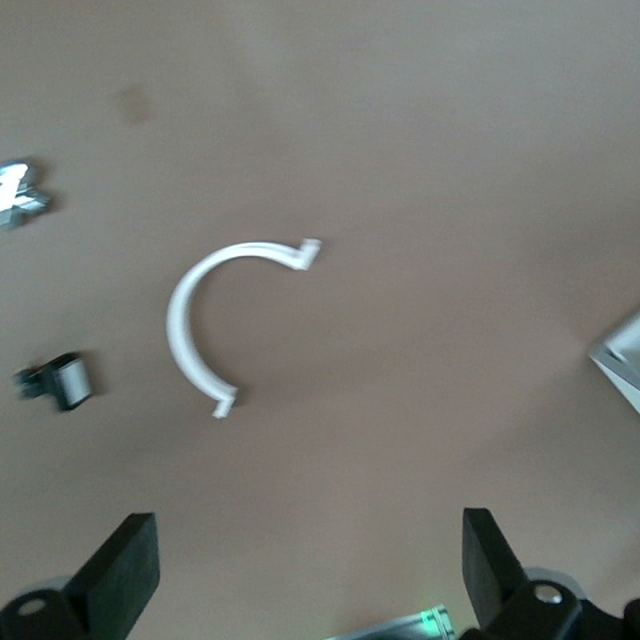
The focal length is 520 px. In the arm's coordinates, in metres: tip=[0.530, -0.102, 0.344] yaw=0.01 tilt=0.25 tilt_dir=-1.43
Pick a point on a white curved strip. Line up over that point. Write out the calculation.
White curved strip: pixel (206, 380)
Going straight down, the gripper lands at: (321, 270)
Error right in the picture ≈ -0.115 m
Error up in the picture ≈ -0.101 m
Picture right, in the arm's axes = (cos(yaw), sin(yaw)) = (cos(0.01), sin(0.01)) = (1.000, 0.010)
Picture up, in the arm's axes = (-sin(yaw), cos(yaw)) = (-0.010, 1.000)
Move = error right × picture right + error up × picture up = -0.115 × (1.000, 0.010) + (-0.101) × (-0.010, 1.000) = (-0.114, -0.102) m
Target = tip + move = (0.530, -0.102) + (-0.114, -0.102) = (0.416, -0.204) m
Length of the move = √((-0.114)² + (-0.102)²) = 0.153 m
Lined up already (within 0.02 m)? 0.153 ≥ 0.02, so no
